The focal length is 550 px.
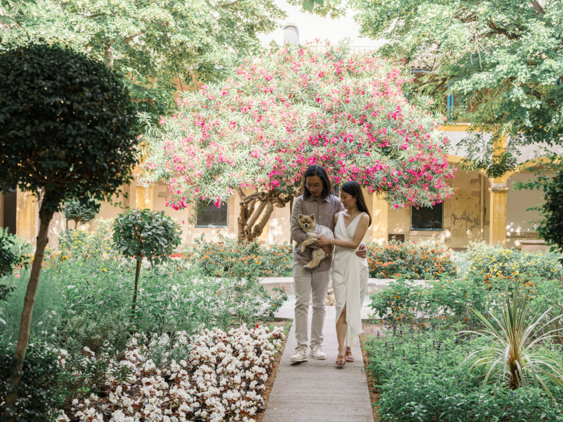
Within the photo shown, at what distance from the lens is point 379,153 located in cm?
945

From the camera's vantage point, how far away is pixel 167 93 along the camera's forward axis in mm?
13536

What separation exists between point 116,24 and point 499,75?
773cm

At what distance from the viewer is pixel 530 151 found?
16738 millimetres

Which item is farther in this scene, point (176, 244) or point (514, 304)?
point (176, 244)

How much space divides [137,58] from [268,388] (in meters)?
10.7

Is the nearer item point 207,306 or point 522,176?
point 207,306

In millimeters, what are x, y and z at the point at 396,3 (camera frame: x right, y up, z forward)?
(2502, 4517, 11795)

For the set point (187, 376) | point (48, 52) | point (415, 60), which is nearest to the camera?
point (48, 52)

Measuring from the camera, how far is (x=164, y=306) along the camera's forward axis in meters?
5.59

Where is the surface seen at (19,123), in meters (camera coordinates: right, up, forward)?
(-1.15, 0.38, 2.52)

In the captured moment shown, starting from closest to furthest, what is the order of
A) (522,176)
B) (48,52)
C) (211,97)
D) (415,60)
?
(48,52) < (211,97) < (415,60) < (522,176)

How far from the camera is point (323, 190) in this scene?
497 cm

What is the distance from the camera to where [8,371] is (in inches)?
111

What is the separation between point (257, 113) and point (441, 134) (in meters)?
3.55

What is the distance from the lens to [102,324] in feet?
16.5

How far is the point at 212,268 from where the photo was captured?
9.87m

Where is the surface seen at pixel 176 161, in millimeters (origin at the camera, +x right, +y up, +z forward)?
(-1884, 889, 10126)

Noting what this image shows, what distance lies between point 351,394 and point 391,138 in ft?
19.8

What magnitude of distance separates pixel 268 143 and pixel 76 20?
4836 mm

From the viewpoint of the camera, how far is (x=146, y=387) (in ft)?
13.0

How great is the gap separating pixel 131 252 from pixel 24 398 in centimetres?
279

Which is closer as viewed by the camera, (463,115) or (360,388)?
(360,388)
